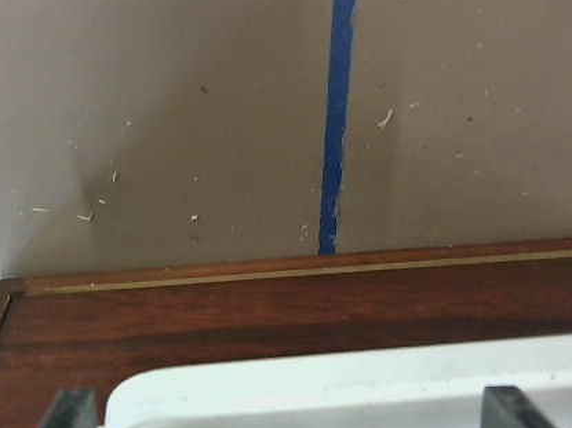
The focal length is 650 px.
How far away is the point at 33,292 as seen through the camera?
33.3cm

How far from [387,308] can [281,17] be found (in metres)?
0.15

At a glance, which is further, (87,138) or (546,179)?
(546,179)

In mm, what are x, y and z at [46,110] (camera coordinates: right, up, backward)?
(-112, 48, -295)

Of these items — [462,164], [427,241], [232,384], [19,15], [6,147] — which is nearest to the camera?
[232,384]

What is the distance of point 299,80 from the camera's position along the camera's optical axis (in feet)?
0.98

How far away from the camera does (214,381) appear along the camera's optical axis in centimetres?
21.0

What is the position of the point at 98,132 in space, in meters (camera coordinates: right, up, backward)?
(-0.089, 0.039, -0.303)

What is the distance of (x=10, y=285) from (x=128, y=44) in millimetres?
148

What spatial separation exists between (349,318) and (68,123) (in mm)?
164

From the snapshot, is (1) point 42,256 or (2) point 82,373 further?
(1) point 42,256

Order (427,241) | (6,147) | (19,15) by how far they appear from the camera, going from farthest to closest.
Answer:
(427,241)
(6,147)
(19,15)

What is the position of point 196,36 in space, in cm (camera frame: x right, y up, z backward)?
(-3.9, 7.8, -28.3)

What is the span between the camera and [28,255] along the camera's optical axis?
33.8cm

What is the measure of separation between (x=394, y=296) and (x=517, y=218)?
0.273 ft

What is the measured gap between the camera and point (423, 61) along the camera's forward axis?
0.30 metres

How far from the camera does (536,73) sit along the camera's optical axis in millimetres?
307

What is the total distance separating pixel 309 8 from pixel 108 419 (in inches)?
7.31

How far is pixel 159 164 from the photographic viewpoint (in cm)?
31.6

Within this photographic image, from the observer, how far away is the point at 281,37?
287mm

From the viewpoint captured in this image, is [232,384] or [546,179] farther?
[546,179]

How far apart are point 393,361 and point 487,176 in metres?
0.15

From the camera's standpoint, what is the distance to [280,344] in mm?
302
